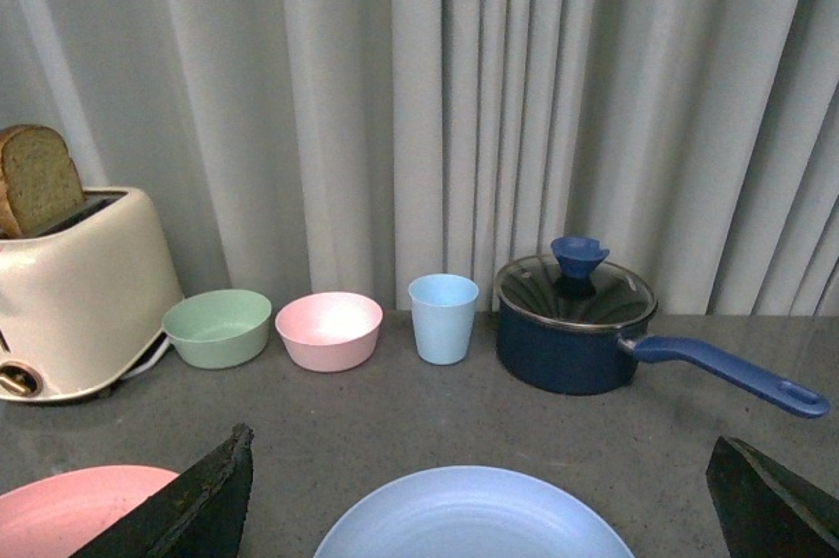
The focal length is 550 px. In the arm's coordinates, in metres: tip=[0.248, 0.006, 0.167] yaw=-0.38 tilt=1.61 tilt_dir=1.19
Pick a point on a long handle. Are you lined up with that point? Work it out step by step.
Long handle: pixel (795, 398)
Spot straight below the gripper: below the picture
Offset right in the picture: about 0.263 m
Offset up in the picture: about 0.266 m
Picture right, in the arm's axes = (cos(yaw), sin(yaw)) = (cos(-0.38), sin(-0.38)) = (0.929, -0.371)
Picture up, in the arm's axes = (-sin(yaw), cos(yaw)) = (0.371, 0.929)
Move = offset right * picture right + offset up * picture up = 0.263 * (0.929, -0.371) + 0.266 * (0.371, 0.929) = (0.343, 0.150) m
New position = tip + move = (0.248, 0.006) + (0.343, 0.150) = (0.591, 0.156) m
Distance to move = sqrt(0.343^2 + 0.150^2) = 0.374 m
Lined up (within 0.02 m)? 0.374 >= 0.02, so no
